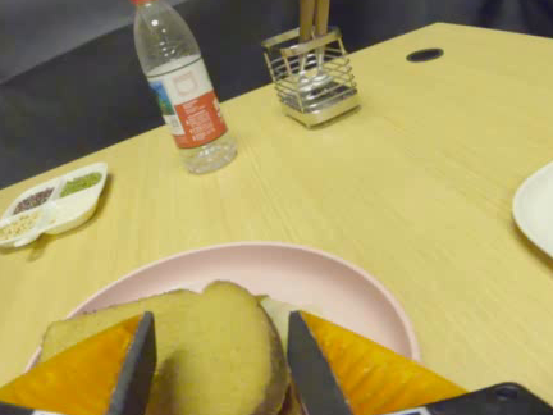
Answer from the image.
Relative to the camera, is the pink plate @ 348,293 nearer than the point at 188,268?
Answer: yep
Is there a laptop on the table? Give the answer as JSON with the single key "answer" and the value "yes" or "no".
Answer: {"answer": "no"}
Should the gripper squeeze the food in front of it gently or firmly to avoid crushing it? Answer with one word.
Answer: Gently
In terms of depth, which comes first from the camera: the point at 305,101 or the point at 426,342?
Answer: the point at 426,342
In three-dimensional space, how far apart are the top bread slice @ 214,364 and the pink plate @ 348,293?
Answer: 10 cm
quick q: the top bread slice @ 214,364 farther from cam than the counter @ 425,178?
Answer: nope
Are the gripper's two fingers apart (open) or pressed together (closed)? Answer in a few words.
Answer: Apart, so open
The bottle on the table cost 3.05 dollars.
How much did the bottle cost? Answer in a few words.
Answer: 3.05 dollars
